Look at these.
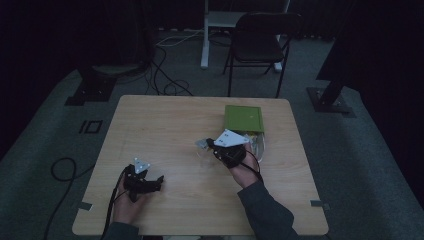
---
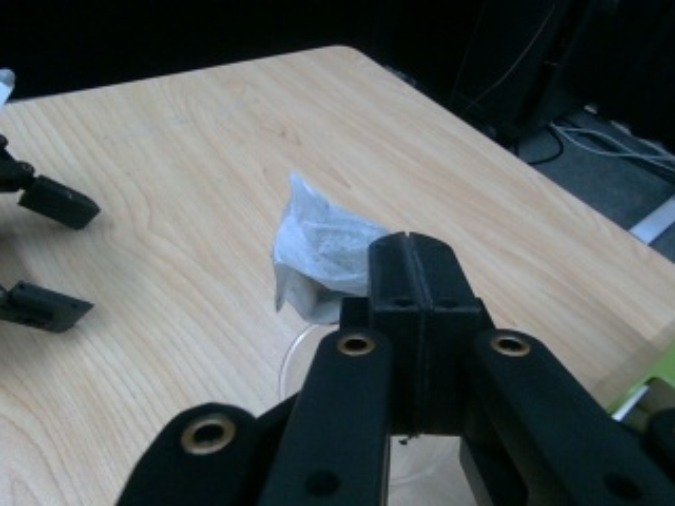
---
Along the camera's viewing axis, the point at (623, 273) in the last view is 385 millimeters out.
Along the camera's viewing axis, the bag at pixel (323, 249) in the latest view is 152 millimeters out.
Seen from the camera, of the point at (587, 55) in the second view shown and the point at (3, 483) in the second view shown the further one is the point at (587, 55) in the second view shown.
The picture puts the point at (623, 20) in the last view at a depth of 1716 millimeters.
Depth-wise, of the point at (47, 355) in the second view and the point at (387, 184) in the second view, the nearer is the point at (47, 355) in the second view.
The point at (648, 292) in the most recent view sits 374 millimeters from the camera.
